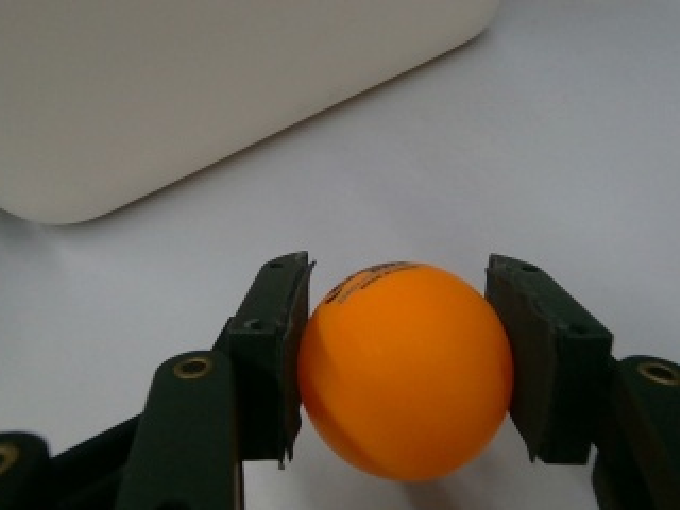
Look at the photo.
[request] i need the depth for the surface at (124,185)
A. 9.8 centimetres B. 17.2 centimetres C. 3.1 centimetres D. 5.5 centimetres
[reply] B
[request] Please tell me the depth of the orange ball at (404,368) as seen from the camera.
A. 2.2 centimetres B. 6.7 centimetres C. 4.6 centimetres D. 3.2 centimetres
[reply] B
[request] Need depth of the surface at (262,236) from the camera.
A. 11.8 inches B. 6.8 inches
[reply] B
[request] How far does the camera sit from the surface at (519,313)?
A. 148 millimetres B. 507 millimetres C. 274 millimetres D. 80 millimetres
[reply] D
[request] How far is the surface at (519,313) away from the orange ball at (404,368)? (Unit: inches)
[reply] 1.0 inches.
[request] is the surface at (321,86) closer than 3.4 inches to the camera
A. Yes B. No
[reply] B
